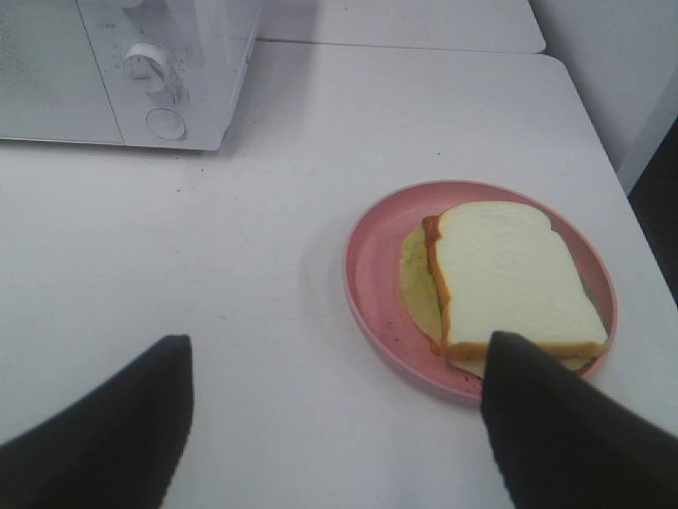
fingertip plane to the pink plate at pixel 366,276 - 11.4 inches.
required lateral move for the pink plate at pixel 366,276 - Right.
